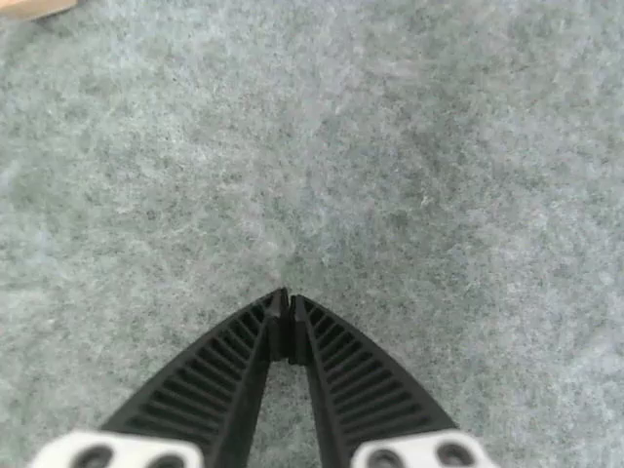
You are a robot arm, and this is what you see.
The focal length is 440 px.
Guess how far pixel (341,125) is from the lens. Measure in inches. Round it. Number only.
5
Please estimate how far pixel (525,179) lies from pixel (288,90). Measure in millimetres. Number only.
80
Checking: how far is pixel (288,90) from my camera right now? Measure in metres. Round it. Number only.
0.14
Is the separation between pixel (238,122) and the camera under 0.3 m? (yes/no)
Yes.
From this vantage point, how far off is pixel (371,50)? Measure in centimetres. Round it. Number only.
14
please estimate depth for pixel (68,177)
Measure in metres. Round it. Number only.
0.13
